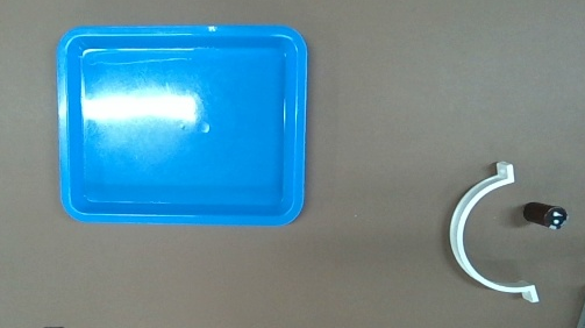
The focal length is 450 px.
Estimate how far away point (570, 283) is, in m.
0.633
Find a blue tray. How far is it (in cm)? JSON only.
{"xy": [183, 118], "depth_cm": 63.0}
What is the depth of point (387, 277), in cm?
64.3
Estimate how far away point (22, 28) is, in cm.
62.6
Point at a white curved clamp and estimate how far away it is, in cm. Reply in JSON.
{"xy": [504, 178], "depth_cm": 60.0}
